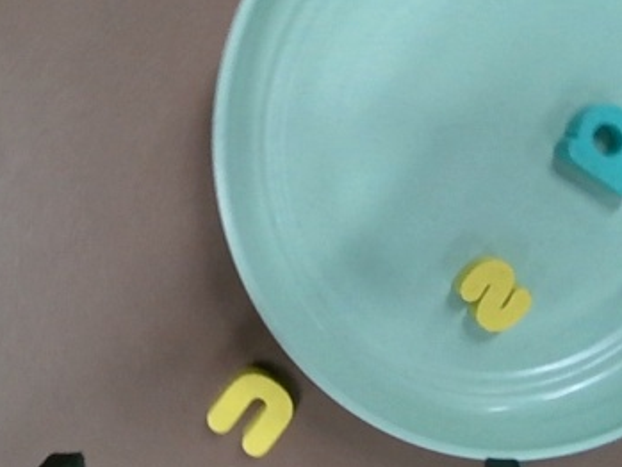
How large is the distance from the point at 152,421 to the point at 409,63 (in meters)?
0.14

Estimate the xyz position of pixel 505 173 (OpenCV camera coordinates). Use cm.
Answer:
(6.6, -2.0, 23.1)

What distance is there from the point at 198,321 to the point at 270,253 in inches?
1.41

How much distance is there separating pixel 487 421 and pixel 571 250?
66mm

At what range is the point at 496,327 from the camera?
229 millimetres

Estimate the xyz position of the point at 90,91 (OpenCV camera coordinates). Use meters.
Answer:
(-0.068, -0.043, 0.213)

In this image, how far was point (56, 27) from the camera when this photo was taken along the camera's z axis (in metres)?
0.21

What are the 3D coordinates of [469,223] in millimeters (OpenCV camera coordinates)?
(54, -3, 231)

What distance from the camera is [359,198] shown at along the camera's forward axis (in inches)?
8.81

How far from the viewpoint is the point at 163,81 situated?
0.706ft

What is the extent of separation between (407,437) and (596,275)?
0.09 meters

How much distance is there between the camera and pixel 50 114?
212 mm

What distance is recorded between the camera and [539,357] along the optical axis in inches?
9.42

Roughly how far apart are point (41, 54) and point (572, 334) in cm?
19.8

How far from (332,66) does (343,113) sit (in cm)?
1.5

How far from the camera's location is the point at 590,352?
24.0cm

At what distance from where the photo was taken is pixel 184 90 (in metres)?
0.22

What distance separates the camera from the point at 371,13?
21.6 centimetres
